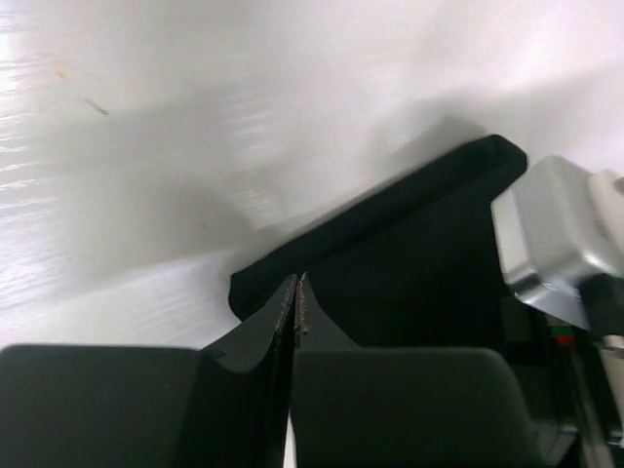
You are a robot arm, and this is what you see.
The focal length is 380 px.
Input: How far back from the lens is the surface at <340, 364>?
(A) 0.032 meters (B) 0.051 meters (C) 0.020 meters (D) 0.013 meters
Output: A
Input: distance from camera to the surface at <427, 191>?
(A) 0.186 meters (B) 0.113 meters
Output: A
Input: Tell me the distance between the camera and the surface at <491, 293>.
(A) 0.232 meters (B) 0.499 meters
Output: A
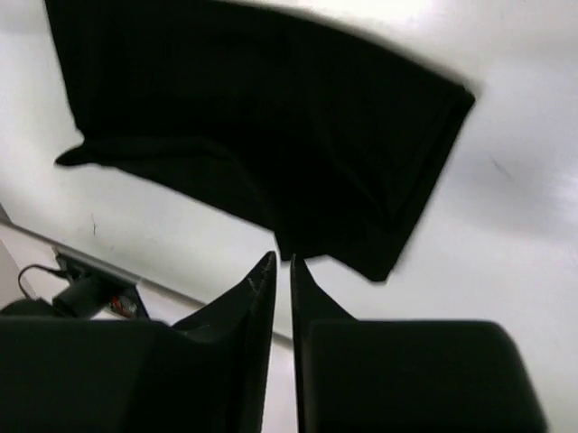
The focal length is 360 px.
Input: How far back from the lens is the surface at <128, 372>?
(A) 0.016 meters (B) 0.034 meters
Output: B
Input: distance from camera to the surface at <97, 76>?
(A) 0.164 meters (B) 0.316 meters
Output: B
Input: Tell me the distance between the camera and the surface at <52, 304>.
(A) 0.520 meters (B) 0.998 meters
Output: A
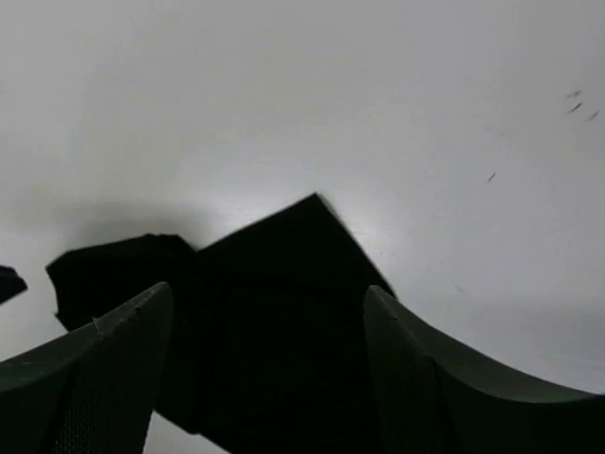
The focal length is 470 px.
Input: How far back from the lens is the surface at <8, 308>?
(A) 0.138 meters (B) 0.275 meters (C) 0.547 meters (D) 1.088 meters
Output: C
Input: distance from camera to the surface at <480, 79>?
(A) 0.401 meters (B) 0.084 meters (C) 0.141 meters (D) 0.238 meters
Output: A
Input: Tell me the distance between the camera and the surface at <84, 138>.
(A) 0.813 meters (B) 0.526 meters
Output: B
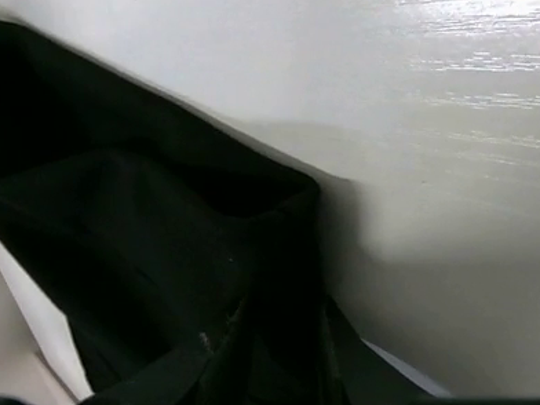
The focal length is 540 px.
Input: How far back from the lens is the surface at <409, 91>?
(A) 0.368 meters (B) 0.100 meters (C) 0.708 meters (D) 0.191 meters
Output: B
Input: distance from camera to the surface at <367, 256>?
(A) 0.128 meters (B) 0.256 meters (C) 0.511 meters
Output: A
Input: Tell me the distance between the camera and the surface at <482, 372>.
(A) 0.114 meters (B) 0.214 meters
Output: A
